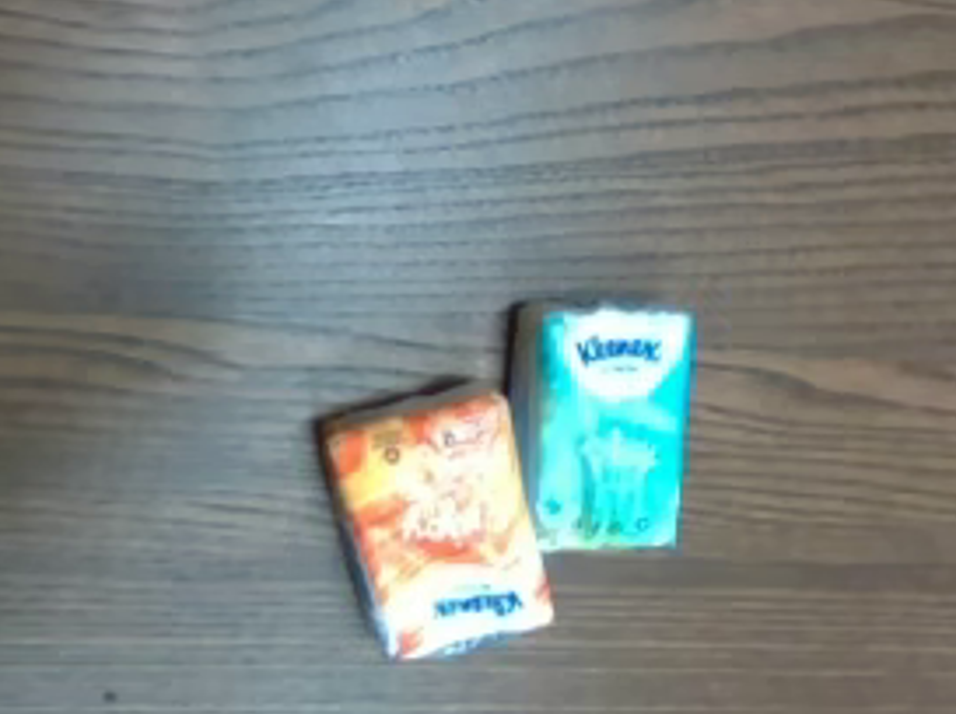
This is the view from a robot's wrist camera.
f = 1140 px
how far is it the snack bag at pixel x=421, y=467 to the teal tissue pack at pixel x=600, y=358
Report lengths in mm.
Roughly 62 mm.
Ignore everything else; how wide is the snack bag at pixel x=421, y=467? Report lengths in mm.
Roughly 52 mm.
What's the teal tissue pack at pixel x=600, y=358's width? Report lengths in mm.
Roughly 51 mm.
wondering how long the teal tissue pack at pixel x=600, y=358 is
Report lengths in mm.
Roughly 73 mm.
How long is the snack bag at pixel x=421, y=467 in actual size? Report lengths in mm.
Roughly 77 mm.
